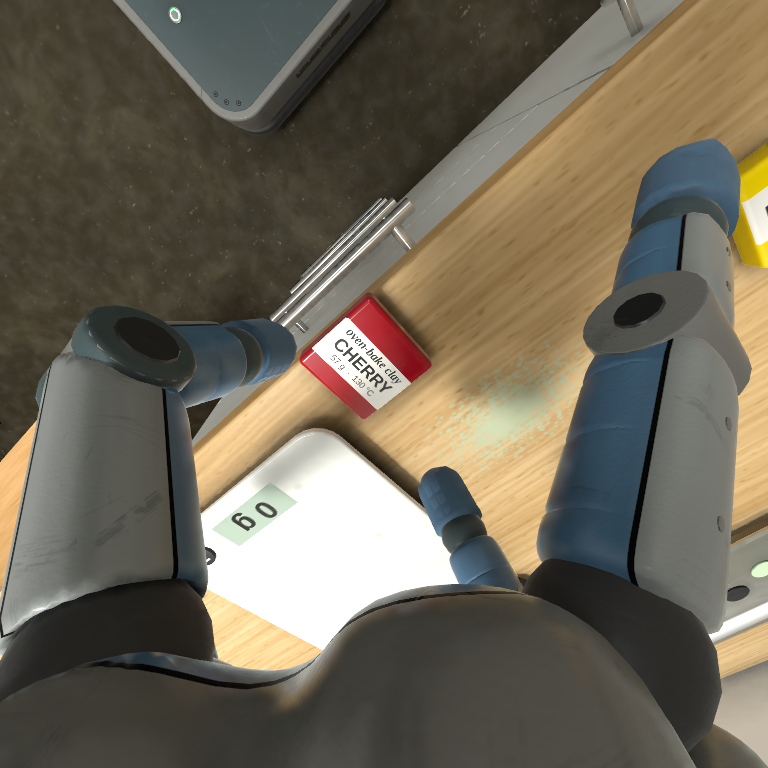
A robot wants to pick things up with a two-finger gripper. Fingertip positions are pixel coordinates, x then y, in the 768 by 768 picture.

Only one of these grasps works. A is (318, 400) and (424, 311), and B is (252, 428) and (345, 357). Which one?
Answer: A

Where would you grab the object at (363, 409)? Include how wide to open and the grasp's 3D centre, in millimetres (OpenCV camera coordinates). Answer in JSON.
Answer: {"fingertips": [[319, 394], [417, 312]], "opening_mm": 77, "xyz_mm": [-11, -17, 216]}

